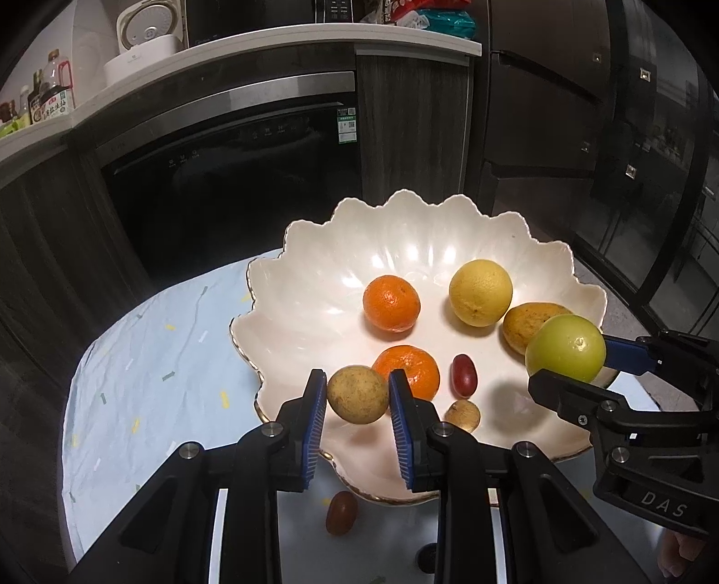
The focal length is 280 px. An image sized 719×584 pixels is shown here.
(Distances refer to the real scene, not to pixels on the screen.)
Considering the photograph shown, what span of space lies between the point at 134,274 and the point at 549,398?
2.595 feet

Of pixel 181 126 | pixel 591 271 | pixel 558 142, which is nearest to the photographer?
pixel 181 126

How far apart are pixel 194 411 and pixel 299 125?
1.849ft

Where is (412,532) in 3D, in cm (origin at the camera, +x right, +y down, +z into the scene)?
(3.4, 14.7, 12.1)

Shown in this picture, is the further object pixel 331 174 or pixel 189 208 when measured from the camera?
pixel 331 174

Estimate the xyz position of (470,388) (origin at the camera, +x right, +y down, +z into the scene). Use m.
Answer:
(0.077, 0.066, 0.174)

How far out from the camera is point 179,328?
24.7cm

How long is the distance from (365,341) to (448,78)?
0.70 meters

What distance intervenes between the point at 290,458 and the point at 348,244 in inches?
8.86

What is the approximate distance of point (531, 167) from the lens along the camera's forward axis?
0.70 meters

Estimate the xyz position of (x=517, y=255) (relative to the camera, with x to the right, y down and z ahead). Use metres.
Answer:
(0.161, -0.039, 0.251)

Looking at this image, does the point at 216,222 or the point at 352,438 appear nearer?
the point at 352,438

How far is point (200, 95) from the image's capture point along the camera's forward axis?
1.254 ft

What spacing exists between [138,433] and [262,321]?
6.25 inches

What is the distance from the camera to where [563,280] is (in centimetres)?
20.5

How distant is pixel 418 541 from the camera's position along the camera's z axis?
4.60 inches

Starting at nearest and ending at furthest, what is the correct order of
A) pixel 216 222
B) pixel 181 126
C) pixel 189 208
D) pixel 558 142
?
pixel 181 126 → pixel 189 208 → pixel 216 222 → pixel 558 142

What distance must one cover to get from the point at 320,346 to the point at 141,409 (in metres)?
0.18

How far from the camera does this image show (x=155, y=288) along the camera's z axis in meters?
0.60

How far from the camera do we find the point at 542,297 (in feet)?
0.73

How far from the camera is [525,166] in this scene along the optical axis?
68.5cm

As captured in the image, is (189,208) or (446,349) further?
(189,208)

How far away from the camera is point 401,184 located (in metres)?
0.71
